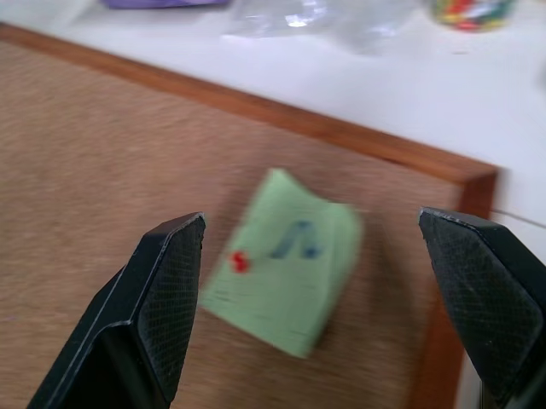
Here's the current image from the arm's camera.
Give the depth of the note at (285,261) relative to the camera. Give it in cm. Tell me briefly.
Measured from the camera, the note at (285,261) is 14.9 centimetres away.
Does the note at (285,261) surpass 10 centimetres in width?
no
